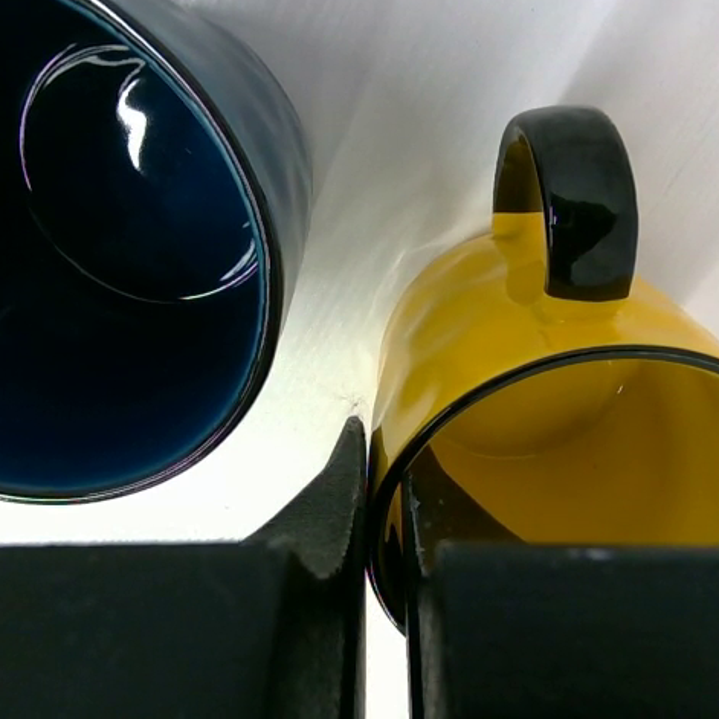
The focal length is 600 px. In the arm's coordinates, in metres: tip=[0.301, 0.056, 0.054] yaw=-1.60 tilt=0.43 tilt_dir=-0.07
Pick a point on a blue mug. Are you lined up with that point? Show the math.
Blue mug: at (113, 180)
Where the gripper would land: (386, 437)
Gap right in the image ≈ -0.075 m
Gap up in the image ≈ 0.056 m
Image right, in the arm's axes = (cos(yaw), sin(yaw)) = (cos(-1.60), sin(-1.60)) = (-0.029, -1.000)
Image up, in the arm's axes = (-sin(yaw), cos(yaw)) = (1.000, -0.029)
Move = gap right * image right + gap up * image up = -0.075 * (-0.029, -1.000) + 0.056 * (1.000, -0.029) = (0.058, 0.073) m
Goal = tip + move = (0.301, 0.056) + (0.058, 0.073) = (0.359, 0.129) m
Distance to move = sqrt(0.058^2 + 0.073^2) = 0.093 m
Lined up (within 0.02 m)? 0.093 >= 0.02, so no
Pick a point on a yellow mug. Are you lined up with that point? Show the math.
Yellow mug: at (582, 409)
Where the gripper would land: (386, 437)
Gap right in the image ≈ 0.060 m
Gap up in the image ≈ -0.011 m (measured in the arm's xy plane; from this camera angle, the point appears above the landing spot)
Image right, in the arm's axes = (cos(yaw), sin(yaw)) = (cos(-1.60), sin(-1.60)) = (-0.029, -1.000)
Image up, in the arm's axes = (-sin(yaw), cos(yaw)) = (1.000, -0.029)
Move = gap right * image right + gap up * image up = 0.060 * (-0.029, -1.000) + (-0.011) * (1.000, -0.029) = (-0.013, -0.060) m
Goal = tip + move = (0.301, 0.056) + (-0.013, -0.060) = (0.288, -0.004) m
Distance to move = sqrt((-0.013)^2 + (-0.060)^2) = 0.061 m
Lined up (within 0.02 m)? 0.061 >= 0.02, so no
